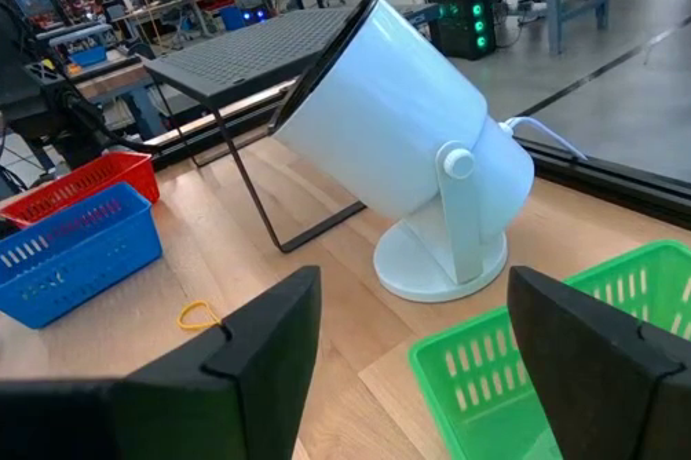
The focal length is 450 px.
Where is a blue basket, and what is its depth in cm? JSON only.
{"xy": [51, 266], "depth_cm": 38.3}
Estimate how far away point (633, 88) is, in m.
2.280
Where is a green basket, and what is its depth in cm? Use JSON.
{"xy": [662, 283], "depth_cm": 23.5}
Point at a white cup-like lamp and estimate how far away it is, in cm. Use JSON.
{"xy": [384, 120], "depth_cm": 23.6}
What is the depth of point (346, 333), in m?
0.309
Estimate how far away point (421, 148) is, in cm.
24.4
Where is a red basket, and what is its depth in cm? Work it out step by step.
Pixel: (47, 200)
Edges: (21, 199), (153, 173)
Size in the image = √((153 - 21)² + (199 - 173)²) = 135 px
True size ≈ 16.0 cm
Distance from the camera = focal length × true size / size in the image = 450 × 16.0 / 135 = 53.3 cm
